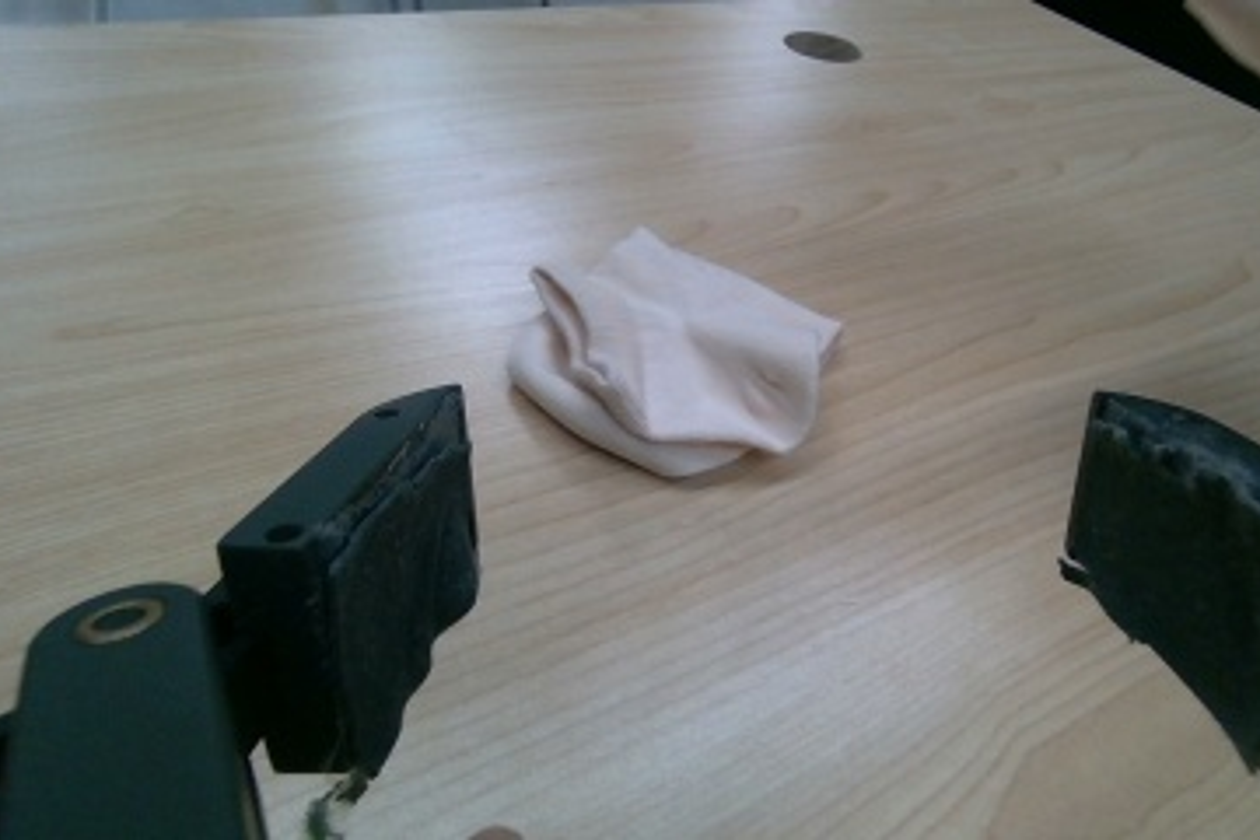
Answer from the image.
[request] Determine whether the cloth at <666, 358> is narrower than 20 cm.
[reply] yes
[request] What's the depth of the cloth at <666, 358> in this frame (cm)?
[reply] 22 cm
